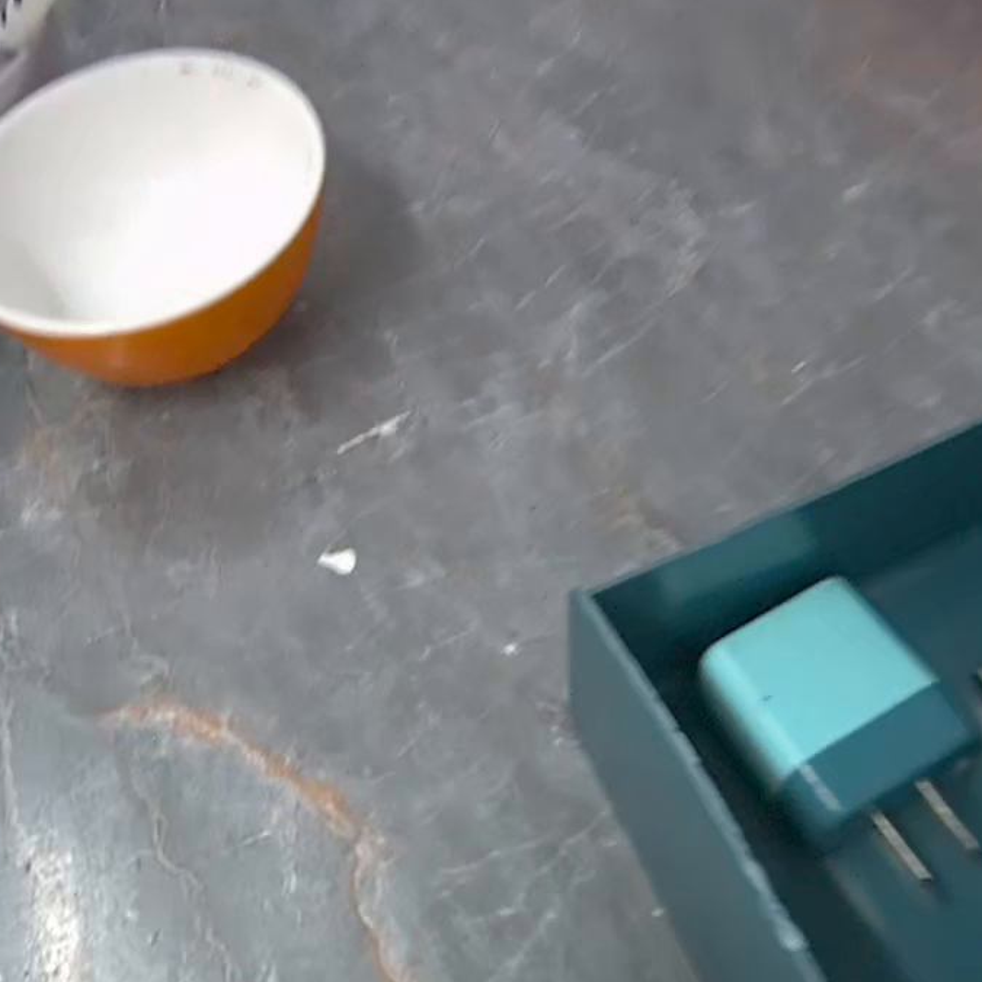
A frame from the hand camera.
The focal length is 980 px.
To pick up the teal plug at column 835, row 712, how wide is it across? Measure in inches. Maybe 1.7 inches.
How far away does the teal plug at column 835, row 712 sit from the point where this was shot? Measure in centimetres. Estimated at 21.3 centimetres.
